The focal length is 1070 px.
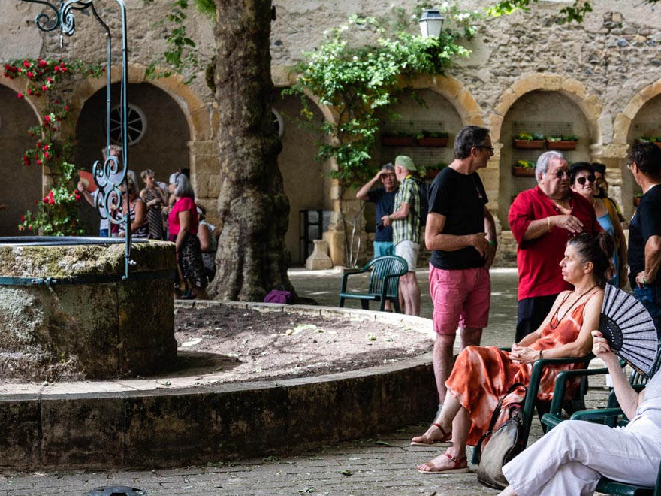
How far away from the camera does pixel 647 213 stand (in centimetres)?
605

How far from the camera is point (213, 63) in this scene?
40.7ft

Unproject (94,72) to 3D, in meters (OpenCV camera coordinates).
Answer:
(-3.58, -2.66, 16.07)

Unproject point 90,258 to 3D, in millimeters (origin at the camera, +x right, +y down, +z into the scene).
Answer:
(-1391, 63, 6155)

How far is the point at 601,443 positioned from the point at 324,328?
4.66 meters

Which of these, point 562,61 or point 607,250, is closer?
point 607,250

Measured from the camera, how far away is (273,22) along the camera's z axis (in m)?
17.6

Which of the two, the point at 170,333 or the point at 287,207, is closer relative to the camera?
the point at 170,333

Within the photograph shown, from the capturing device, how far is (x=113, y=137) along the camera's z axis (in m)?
17.6

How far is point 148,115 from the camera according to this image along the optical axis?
706 inches

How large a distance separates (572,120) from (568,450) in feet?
54.6

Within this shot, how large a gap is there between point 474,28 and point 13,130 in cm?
781

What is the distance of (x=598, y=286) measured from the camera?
4.92 m

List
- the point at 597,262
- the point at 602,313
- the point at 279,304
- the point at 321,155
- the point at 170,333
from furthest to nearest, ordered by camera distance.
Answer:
the point at 321,155
the point at 279,304
the point at 170,333
the point at 597,262
the point at 602,313

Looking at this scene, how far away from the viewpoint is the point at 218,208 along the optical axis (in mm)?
10995

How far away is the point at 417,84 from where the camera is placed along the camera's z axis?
18.0 m

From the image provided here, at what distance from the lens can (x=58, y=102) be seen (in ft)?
52.4

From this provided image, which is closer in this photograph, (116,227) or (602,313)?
(602,313)

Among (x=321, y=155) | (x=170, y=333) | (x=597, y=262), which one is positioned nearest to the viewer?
(x=597, y=262)

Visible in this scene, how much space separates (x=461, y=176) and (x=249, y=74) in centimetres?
566

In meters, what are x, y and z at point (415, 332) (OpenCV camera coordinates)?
(0.60, 0.60, 7.67)

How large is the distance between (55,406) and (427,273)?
505 inches

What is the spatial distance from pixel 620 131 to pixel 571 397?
14.9 m
